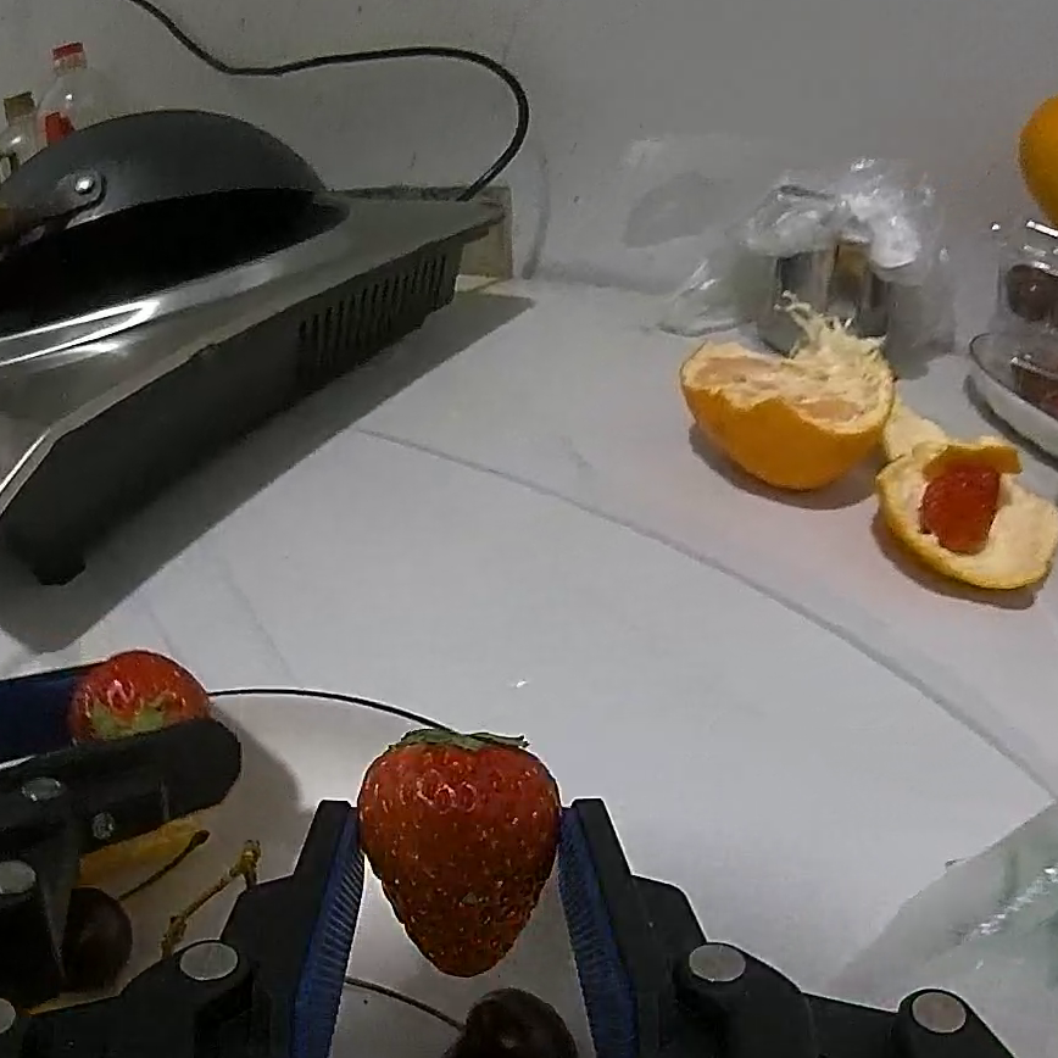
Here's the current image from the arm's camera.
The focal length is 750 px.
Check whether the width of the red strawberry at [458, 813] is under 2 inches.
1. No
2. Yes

2. Yes

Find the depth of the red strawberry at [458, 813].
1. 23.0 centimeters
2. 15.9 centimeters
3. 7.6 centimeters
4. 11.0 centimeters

4. 11.0 centimeters

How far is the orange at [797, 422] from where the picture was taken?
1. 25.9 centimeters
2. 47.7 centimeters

1. 25.9 centimeters

